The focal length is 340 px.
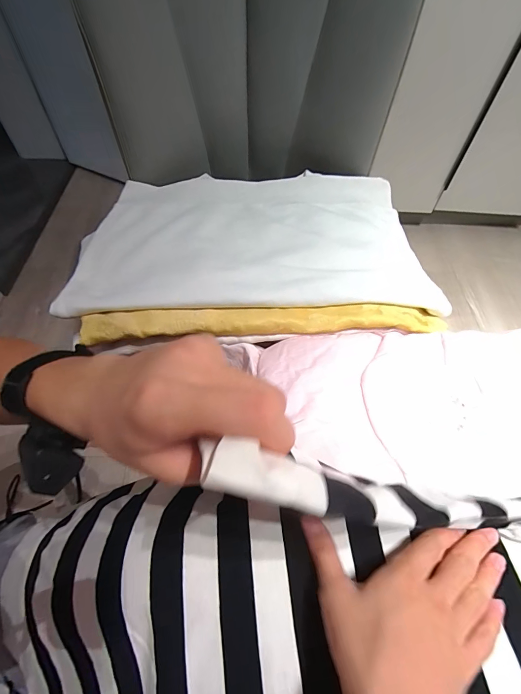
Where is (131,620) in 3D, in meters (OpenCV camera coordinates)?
(-0.103, 0.218, 0.267)

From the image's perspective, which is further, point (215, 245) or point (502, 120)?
point (502, 120)

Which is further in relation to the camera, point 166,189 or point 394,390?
point 166,189

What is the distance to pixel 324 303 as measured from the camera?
445mm

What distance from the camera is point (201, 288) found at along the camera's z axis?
428 millimetres

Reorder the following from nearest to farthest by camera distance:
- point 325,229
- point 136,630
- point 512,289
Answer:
1. point 136,630
2. point 325,229
3. point 512,289

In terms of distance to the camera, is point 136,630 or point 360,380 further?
point 360,380

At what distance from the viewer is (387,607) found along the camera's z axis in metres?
0.219

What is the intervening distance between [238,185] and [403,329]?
0.369m

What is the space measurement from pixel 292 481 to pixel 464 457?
0.919ft

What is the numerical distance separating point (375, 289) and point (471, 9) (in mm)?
852

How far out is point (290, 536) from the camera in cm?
28.5

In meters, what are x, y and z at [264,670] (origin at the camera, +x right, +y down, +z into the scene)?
(0.003, 0.227, 0.236)

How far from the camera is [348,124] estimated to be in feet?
3.034

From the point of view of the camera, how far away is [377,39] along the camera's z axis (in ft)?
2.352

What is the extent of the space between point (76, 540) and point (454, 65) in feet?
4.156

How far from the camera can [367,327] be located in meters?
0.442

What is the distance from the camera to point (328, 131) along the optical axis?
94.6cm

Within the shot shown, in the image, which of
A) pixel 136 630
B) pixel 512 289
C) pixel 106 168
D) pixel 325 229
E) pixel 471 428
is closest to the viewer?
pixel 136 630

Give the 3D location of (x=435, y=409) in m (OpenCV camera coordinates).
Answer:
(0.189, 0.068, 0.362)

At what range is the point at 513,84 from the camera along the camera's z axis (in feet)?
3.064

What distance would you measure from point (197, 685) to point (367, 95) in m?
1.116

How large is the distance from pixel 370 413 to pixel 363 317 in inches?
5.42
